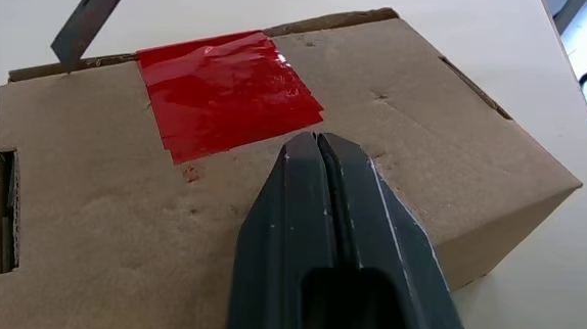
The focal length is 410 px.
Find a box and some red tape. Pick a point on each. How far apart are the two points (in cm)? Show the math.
Box: at (114, 238), depth ≈ 8.8 cm
Red tape: at (225, 92), depth ≈ 12.4 cm
Difference across the image ≈ 3.9 cm
Depth difference = 12.4 − 8.8 = 3.6 cm
Total distance = √(difference across the image² + depth difference²) = √(3.9² + 3.6²) = 5.3 cm
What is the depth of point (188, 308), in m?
0.08
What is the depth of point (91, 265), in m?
0.08
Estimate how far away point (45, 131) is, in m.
0.11
